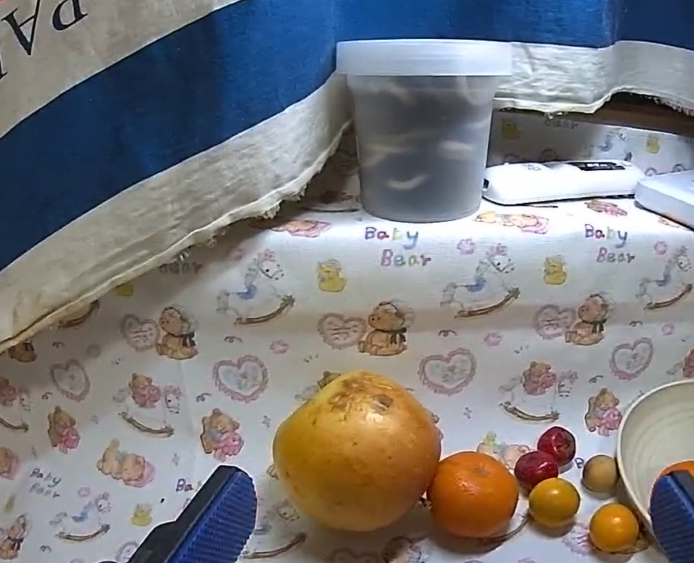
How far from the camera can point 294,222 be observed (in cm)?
29.2

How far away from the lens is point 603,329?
289 millimetres

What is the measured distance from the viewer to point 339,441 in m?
0.218

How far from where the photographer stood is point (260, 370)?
0.304m

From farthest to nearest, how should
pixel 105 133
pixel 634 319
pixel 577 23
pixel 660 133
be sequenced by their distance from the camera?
pixel 660 133, pixel 634 319, pixel 577 23, pixel 105 133

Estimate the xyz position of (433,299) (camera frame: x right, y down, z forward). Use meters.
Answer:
(0.050, 0.010, 0.280)

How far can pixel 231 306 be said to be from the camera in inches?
11.22

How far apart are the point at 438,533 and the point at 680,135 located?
387 millimetres

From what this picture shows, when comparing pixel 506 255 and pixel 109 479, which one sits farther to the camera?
pixel 109 479

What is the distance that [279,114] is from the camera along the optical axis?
24.4 centimetres

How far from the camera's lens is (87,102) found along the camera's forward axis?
0.214 meters

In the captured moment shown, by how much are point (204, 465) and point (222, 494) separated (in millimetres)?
229

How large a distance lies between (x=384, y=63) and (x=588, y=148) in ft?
0.698

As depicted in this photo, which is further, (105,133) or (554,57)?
(554,57)

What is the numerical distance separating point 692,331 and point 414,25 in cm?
29.4

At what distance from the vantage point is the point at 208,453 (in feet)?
1.004

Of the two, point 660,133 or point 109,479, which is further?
point 660,133

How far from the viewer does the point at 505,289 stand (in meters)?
0.277

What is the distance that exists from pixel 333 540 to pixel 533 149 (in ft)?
1.046

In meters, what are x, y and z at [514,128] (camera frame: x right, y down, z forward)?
(0.129, -0.126, 0.362)

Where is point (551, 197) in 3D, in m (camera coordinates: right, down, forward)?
(0.136, -0.059, 0.306)

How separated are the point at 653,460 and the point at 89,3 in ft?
1.410

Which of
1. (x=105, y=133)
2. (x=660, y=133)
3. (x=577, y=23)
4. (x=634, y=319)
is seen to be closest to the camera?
(x=105, y=133)
